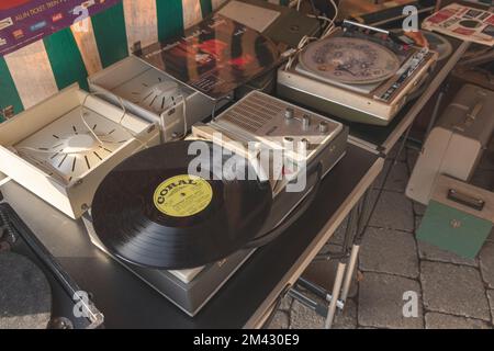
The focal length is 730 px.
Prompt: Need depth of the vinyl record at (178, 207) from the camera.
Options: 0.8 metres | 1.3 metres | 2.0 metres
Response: 1.3 metres

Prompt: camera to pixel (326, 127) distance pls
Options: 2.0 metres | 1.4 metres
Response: 1.4 metres

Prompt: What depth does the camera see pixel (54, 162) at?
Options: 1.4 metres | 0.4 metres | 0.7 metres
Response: 1.4 metres

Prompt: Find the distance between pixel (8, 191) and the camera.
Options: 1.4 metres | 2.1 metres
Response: 1.4 metres

